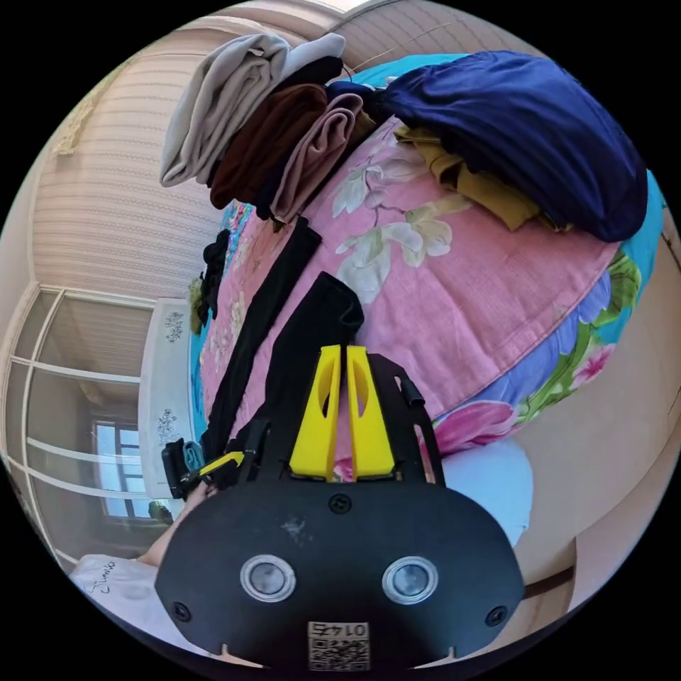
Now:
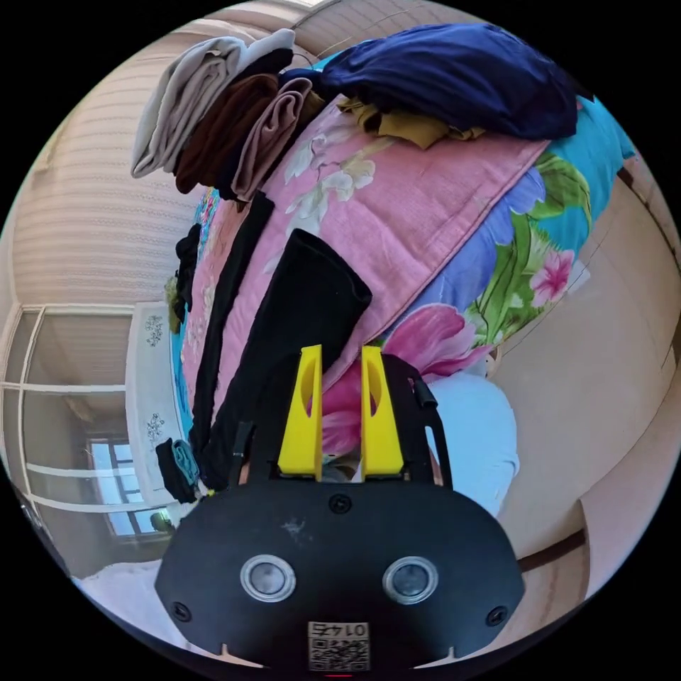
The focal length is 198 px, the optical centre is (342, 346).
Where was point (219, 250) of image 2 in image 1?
[251, 267]
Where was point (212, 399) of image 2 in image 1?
[234, 415]
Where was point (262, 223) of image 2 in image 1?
[306, 257]
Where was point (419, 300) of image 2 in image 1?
[481, 394]
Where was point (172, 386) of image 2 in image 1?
[187, 384]
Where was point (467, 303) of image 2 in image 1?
[520, 400]
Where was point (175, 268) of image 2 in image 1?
[200, 270]
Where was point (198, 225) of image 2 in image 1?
[226, 231]
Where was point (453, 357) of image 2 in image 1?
[493, 433]
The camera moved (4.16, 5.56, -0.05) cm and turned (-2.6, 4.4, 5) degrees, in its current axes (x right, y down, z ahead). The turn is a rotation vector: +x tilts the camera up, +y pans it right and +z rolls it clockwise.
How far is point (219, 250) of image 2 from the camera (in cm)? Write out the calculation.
Match in image 1: (251, 267)
Lens distortion: too large to triangulate
Depth ≈ 46.1 cm
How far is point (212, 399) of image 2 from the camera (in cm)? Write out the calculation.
Match in image 1: (234, 415)
Lens distortion: too large to triangulate
Depth ≈ 48.6 cm
